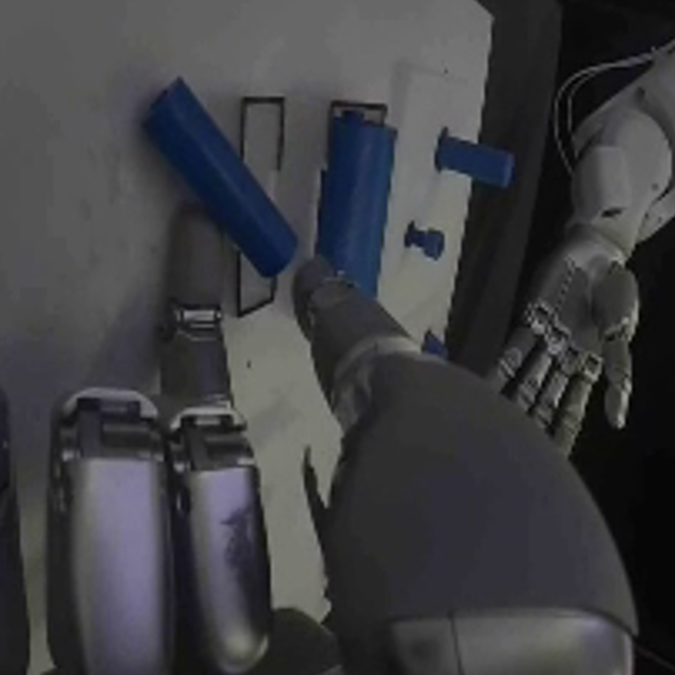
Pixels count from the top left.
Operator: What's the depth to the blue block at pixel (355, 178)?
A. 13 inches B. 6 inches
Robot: B. 6 inches
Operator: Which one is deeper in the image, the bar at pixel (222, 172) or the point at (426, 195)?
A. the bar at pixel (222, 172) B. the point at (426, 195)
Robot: B. the point at (426, 195)
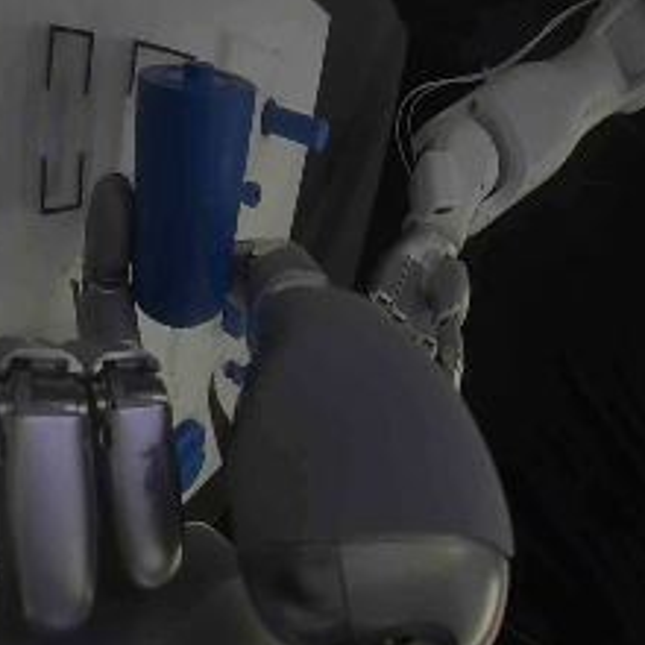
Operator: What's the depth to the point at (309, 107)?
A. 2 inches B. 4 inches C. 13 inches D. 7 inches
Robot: C. 13 inches
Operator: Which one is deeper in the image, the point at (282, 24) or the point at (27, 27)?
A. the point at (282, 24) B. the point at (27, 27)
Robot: A. the point at (282, 24)
